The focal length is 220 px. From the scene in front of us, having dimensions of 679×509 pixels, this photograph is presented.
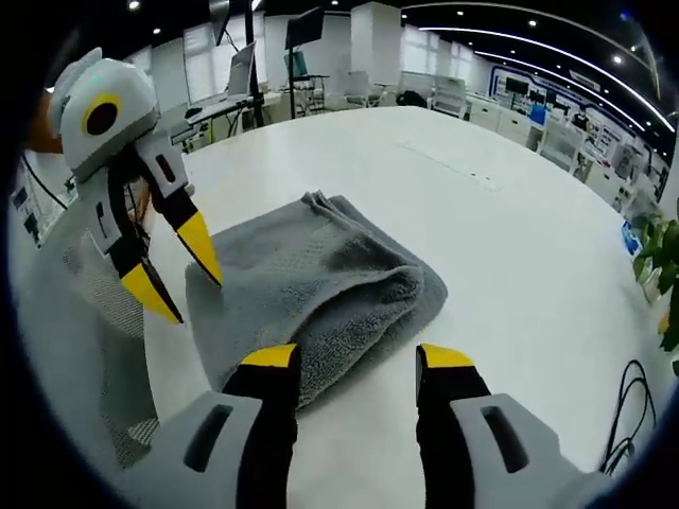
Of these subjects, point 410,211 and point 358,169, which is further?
point 358,169

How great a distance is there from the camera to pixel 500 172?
42.1cm

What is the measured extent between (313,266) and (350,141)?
437 mm

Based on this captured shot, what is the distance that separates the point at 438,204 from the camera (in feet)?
1.03

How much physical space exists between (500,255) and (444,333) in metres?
0.14

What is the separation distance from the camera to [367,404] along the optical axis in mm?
137

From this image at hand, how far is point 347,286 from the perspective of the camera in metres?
0.14

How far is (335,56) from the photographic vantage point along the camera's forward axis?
11.542 feet

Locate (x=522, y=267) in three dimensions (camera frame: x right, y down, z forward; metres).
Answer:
(0.215, 0.024, 0.222)

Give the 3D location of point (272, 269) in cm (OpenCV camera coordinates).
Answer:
(-6.7, 1.8, 18.2)

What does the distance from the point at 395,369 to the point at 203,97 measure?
16.472 feet

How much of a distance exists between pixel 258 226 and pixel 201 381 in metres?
0.17

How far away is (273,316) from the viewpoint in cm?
14.4

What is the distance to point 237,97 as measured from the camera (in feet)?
2.31

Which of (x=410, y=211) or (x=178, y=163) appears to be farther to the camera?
(x=410, y=211)

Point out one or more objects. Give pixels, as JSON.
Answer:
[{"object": "towel", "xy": [318, 276]}]

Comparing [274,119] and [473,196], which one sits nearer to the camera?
[473,196]

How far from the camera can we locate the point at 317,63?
3.47m
